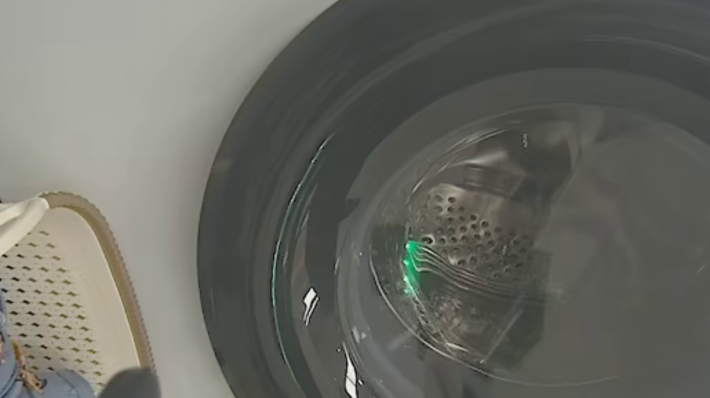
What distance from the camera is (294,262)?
1.552ft

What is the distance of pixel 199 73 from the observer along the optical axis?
44.6 cm

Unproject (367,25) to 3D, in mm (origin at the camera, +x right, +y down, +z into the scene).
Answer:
(6, -93, 381)

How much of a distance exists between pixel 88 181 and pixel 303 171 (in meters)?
0.18

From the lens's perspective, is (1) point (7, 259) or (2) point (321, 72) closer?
(2) point (321, 72)

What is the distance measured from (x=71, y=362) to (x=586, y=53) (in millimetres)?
473

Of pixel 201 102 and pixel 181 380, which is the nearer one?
pixel 201 102

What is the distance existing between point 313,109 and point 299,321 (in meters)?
0.17

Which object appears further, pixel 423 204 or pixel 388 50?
pixel 423 204

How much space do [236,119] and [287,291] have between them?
13.3 centimetres

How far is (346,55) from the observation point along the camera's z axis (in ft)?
1.29

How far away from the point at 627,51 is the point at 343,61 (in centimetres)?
15.2

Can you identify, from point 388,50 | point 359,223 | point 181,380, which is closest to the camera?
point 388,50

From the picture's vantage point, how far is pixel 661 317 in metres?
0.50

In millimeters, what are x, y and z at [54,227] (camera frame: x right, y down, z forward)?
(-226, 22, 500)

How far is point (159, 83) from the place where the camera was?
456 mm

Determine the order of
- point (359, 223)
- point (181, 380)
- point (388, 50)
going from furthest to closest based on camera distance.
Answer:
point (181, 380), point (359, 223), point (388, 50)

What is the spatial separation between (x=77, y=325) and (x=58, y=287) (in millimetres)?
41

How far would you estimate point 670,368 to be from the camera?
0.50m

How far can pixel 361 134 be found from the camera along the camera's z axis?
1.395 feet

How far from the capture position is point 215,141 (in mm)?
466

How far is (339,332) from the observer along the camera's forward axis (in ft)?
1.72

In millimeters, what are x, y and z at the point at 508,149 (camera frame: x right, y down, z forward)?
(104, -33, 479)
